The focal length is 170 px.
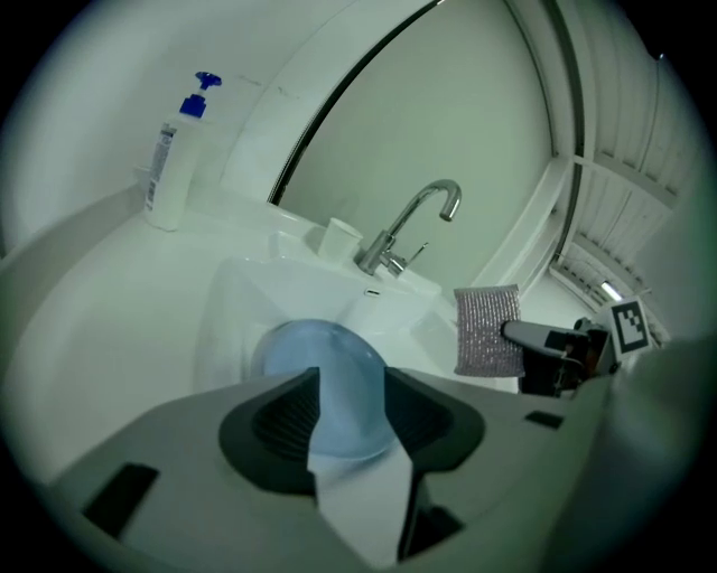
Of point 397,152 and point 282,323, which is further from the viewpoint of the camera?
point 397,152

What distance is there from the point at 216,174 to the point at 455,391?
39.6 centimetres

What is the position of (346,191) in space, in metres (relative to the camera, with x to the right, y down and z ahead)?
(-0.033, -0.286, 0.467)

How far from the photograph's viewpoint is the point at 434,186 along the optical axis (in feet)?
0.938

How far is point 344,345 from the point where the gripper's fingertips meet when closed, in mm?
229

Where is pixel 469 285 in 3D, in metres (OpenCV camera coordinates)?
(0.979, -0.010, 1.321)

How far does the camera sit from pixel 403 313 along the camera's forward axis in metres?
0.502

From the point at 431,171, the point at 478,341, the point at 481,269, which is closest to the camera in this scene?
the point at 478,341

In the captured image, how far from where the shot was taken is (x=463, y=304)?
20.6 cm

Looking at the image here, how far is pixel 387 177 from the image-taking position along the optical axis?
1.593 feet

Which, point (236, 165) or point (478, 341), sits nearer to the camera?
point (478, 341)

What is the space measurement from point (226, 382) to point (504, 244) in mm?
1795

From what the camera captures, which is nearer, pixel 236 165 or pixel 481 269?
pixel 236 165

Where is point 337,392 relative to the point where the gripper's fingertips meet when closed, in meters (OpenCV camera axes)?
(-0.041, 0.123, 0.145)

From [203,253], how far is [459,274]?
1.307 metres

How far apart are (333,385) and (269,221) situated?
31.1 centimetres

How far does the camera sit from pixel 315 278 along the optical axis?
29.1 centimetres

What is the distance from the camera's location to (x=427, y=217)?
0.659 m

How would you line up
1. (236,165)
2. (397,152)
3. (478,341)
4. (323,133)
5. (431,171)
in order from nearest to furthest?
(478,341), (236,165), (323,133), (397,152), (431,171)

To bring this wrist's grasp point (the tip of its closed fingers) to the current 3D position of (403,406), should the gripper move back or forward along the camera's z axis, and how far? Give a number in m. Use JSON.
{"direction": "back", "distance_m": 0.034}

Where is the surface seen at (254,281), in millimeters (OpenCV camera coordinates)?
(-154, -9, 231)

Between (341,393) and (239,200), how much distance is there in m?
0.368

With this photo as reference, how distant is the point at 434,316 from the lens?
1.807ft

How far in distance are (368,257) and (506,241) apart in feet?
4.885

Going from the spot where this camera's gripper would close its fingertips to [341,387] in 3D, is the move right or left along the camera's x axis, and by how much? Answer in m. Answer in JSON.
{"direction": "left", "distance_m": 0.036}

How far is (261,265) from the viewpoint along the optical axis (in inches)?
8.96

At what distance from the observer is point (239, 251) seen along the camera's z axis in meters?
0.210
